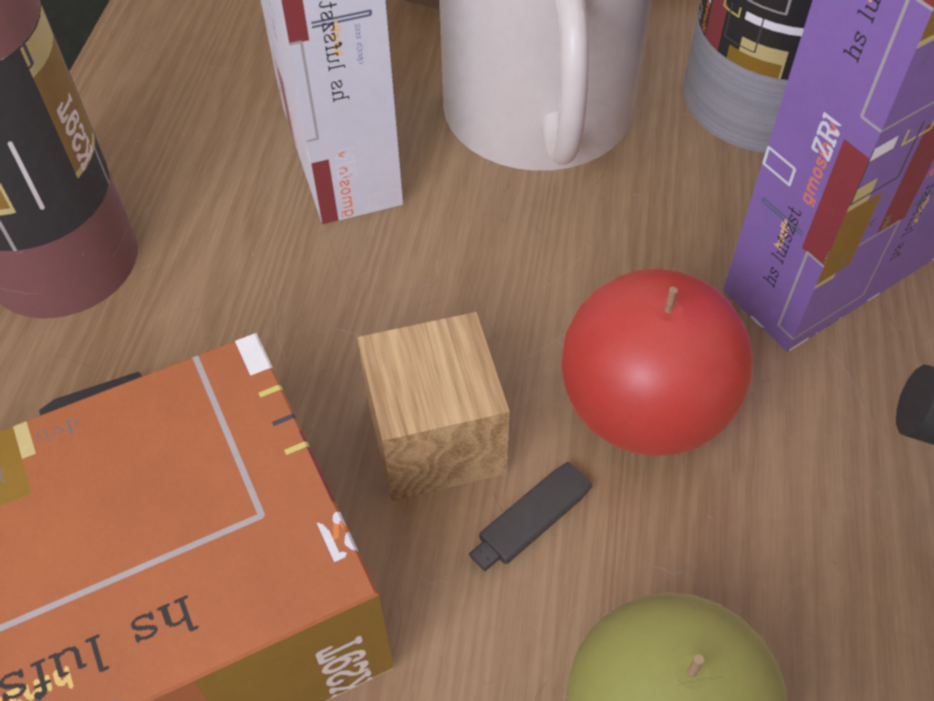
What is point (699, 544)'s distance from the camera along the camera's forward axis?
345 millimetres

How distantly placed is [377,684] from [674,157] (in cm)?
25.5

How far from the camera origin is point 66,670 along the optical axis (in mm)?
261

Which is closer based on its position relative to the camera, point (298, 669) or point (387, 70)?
point (298, 669)

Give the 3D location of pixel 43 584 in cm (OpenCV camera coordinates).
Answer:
(-11.2, 6.2, 27.5)

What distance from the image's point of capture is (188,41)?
19.55 inches

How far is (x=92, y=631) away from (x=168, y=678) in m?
0.025

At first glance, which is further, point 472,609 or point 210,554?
point 472,609

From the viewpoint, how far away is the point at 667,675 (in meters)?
0.265

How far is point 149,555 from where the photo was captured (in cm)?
27.9

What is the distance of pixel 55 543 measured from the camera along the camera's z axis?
281mm

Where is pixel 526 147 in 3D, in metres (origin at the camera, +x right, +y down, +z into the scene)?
(0.025, -0.085, 0.435)

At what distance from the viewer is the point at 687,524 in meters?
0.349

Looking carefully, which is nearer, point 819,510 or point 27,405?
point 819,510

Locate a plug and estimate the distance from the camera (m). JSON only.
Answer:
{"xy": [530, 516], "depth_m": 0.346}

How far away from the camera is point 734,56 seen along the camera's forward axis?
421 mm

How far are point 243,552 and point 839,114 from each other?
213mm

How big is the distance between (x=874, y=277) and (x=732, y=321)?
86 mm
